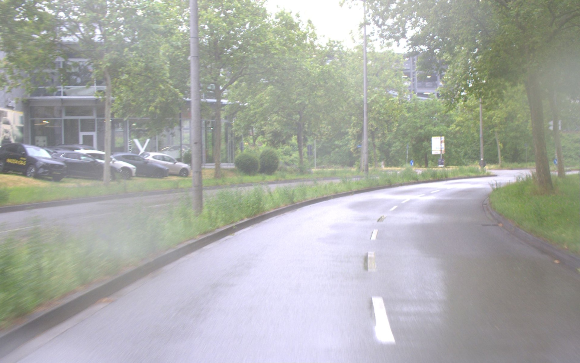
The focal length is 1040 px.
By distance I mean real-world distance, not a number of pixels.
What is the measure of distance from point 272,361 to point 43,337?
2039 mm

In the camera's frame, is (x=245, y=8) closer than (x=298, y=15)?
Yes

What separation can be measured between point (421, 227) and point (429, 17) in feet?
59.9

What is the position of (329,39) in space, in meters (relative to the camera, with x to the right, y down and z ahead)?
(3.01, -9.92, 74.81)

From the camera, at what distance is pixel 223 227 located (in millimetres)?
20366

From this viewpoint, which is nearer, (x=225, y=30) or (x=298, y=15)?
(x=225, y=30)

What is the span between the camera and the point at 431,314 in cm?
1057

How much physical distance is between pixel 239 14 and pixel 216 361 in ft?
170

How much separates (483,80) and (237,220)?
44.6m

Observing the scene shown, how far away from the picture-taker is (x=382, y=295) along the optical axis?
1203 cm

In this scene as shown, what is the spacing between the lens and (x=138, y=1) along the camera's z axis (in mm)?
43040

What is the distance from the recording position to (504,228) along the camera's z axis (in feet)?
79.6

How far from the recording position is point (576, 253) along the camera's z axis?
53.1 ft

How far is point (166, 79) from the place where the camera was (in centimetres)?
4733

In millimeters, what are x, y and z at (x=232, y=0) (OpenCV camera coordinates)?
(-3047, -9690, 56942)

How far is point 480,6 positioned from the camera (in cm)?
4207

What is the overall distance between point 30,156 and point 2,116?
38.1 feet

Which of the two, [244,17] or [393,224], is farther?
[244,17]

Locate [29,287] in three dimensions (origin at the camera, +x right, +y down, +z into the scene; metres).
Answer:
(-2.18, 0.92, 8.71)

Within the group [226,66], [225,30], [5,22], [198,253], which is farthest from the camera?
[226,66]

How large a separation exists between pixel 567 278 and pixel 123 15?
3374 centimetres

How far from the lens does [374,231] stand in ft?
74.5

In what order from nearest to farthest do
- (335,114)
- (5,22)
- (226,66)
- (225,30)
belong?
(5,22) < (225,30) < (226,66) < (335,114)
